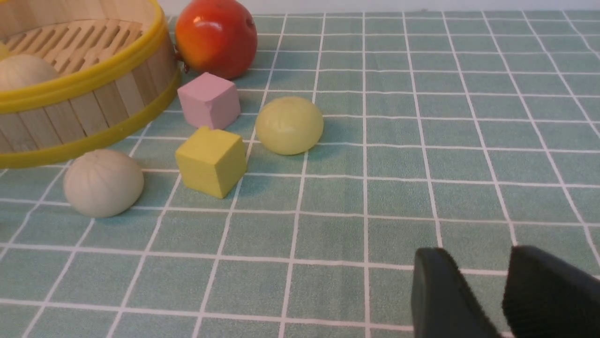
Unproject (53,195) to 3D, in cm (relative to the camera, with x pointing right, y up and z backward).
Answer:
(-19.4, -1.4, -32.4)

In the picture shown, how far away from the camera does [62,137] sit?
34.0 cm

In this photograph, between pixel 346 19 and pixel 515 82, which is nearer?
pixel 515 82

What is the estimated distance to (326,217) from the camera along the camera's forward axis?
11.77 inches

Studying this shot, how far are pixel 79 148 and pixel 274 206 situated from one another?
0.175 m

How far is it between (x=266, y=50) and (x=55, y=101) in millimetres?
224

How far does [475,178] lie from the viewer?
0.320 metres

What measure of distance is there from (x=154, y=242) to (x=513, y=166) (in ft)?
0.882

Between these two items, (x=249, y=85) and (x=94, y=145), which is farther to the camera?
(x=249, y=85)

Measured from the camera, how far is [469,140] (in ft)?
1.152

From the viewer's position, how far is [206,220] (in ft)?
0.987

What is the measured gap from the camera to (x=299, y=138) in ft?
1.079

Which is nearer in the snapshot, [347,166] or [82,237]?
[82,237]

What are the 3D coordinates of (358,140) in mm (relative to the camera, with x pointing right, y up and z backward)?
(42, 30, -356)

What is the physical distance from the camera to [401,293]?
10.02 inches

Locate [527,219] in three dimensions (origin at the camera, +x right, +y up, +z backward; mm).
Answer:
(148, -29, -291)

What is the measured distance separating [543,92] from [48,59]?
1.559 ft

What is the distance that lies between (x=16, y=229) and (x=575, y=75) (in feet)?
1.631

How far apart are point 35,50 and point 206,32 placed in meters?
0.193

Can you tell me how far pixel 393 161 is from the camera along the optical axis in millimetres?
337

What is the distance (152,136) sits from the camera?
14.60 inches

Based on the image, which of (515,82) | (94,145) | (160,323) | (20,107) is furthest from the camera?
(515,82)

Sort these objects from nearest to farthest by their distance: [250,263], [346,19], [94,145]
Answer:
[250,263] → [94,145] → [346,19]
